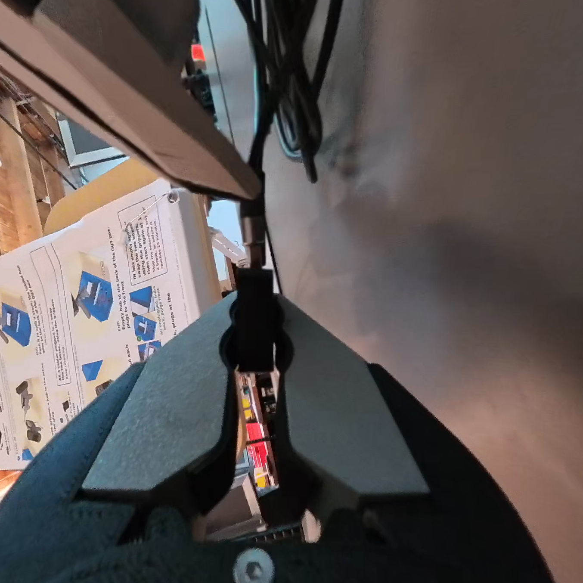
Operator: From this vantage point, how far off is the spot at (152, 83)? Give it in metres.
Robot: About 0.087 metres.
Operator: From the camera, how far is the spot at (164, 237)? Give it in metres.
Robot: 0.346 metres.
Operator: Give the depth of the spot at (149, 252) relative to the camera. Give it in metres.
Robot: Close to 0.354 metres.
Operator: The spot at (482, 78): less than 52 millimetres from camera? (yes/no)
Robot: no
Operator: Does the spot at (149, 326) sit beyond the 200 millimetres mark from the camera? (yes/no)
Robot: yes
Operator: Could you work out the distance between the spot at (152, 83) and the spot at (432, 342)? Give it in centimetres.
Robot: That's roughly 11.2 centimetres.
